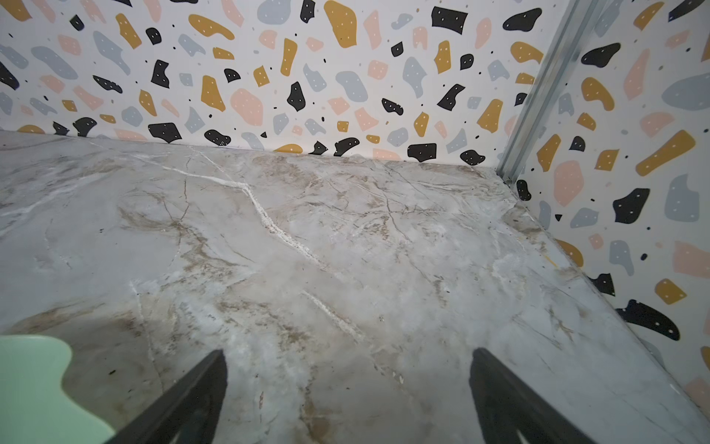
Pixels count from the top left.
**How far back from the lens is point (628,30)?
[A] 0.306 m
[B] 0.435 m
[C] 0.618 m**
A

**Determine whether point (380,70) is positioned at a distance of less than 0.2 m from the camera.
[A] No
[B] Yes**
A

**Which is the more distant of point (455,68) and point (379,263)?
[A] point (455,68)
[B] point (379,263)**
A

